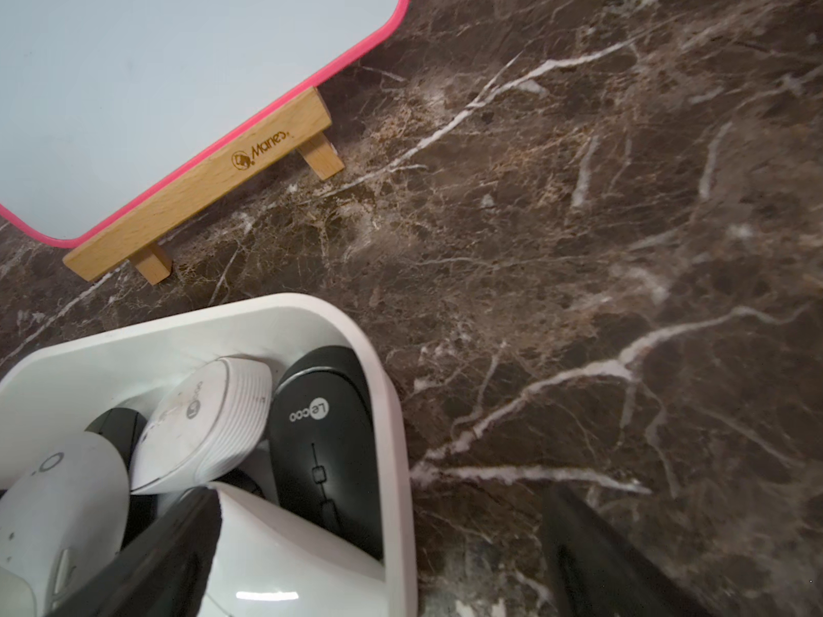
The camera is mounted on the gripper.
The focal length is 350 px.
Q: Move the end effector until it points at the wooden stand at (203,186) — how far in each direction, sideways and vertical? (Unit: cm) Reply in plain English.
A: 10.3 cm to the left and 5.7 cm up, then it's aligned.
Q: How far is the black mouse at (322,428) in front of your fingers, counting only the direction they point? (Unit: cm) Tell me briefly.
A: Roughly 5.2 cm.
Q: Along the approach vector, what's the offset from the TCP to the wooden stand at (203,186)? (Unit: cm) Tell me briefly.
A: About 15.2 cm along the axis.
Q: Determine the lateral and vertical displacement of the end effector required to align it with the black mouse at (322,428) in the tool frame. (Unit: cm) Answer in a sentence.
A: To center the black mouse at (322,428) on the tool axis, the gripper moves 2.4 cm to the left and 2.4 cm down.
